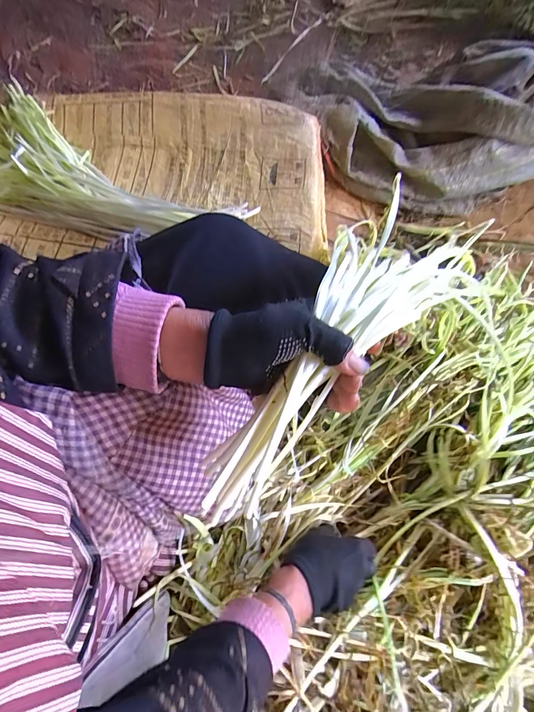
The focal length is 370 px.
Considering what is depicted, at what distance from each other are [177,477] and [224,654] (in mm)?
148

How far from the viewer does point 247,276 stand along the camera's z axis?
0.404 metres

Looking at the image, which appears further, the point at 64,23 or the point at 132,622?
the point at 64,23

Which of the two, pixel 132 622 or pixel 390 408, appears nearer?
pixel 132 622

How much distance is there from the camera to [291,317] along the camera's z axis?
0.274 meters

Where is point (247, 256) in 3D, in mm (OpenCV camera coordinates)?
(-20, -102, 381)

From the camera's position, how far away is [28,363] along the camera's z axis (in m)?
0.279

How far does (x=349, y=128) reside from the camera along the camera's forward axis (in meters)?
0.729

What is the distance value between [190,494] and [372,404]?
12.16 inches

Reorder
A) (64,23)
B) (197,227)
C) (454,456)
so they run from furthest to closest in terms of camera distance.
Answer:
(64,23) → (454,456) → (197,227)

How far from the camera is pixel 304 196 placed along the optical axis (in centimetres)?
57.2

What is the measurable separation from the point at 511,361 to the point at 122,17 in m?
1.141

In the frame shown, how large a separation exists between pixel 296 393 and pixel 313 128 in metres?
0.520

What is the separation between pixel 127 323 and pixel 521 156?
0.853 metres

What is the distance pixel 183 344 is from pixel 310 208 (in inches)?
15.06

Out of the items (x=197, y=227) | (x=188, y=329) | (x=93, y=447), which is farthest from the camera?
(x=197, y=227)

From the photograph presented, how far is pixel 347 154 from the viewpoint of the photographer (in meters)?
0.754

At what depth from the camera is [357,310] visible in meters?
0.294

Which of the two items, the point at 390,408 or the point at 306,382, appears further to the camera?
the point at 390,408

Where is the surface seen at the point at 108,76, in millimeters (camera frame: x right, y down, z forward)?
(-370, -652, 872)

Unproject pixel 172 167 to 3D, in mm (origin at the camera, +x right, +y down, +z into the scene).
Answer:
(-148, -296, 585)

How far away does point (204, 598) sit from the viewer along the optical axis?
1.377 ft

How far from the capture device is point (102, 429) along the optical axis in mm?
318
